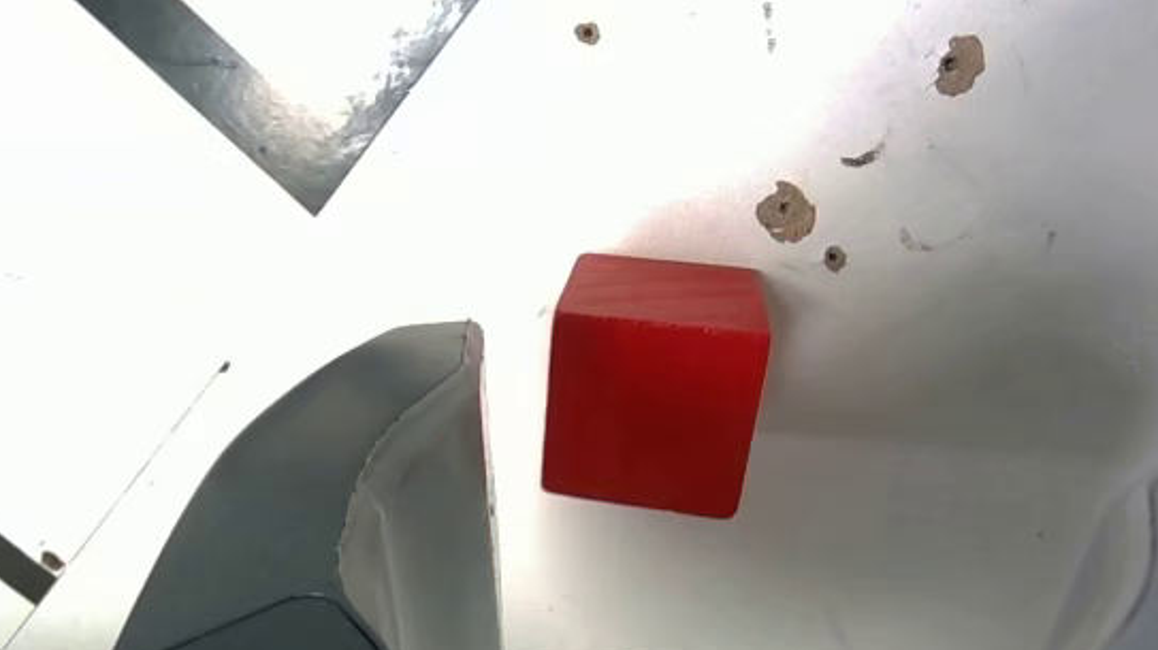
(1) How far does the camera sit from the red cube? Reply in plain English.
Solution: Close to 6.1 inches.
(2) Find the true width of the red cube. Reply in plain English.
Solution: Approximately 1.5 inches.
